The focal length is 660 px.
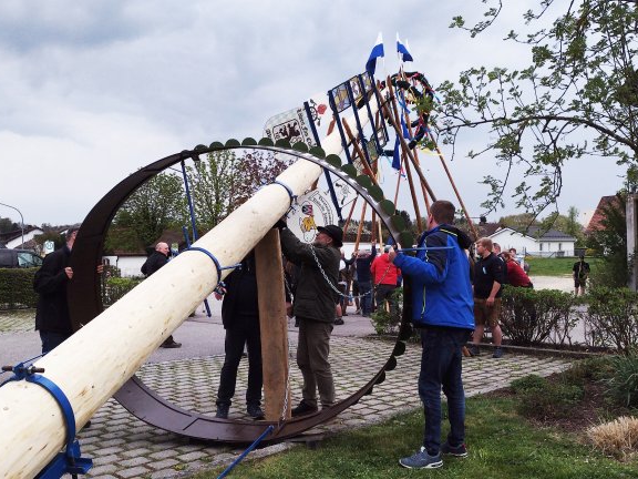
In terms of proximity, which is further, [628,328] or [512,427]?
[628,328]

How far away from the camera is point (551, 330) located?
1018 centimetres

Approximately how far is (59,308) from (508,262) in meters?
7.49

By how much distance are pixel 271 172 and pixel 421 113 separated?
69.1ft

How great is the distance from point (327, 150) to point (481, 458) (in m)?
6.84

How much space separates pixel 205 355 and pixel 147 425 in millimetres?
4507

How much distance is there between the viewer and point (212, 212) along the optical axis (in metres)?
27.2

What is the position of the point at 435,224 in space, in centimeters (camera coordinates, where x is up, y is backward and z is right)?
(11, -491, 86)

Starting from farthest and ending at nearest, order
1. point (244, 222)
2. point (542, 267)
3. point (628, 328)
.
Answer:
point (542, 267) → point (628, 328) → point (244, 222)

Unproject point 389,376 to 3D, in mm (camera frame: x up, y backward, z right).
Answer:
(-1661, -8050, 853)

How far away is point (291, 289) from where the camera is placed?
6843mm

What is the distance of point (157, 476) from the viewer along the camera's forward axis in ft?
14.7

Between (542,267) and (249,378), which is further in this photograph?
(542,267)

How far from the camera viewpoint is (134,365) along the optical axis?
10.8ft

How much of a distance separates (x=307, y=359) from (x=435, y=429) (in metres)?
1.70

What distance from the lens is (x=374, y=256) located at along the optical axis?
42.5 feet

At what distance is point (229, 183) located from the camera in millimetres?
27695

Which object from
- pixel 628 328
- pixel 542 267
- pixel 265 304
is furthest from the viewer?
pixel 542 267

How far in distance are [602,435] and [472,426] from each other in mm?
1015

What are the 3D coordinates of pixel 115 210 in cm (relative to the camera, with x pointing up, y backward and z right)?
(27, -613, -190)

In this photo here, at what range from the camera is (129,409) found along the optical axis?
5706 millimetres

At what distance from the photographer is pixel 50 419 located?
8.63ft

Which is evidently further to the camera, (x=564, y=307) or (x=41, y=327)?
(x=564, y=307)
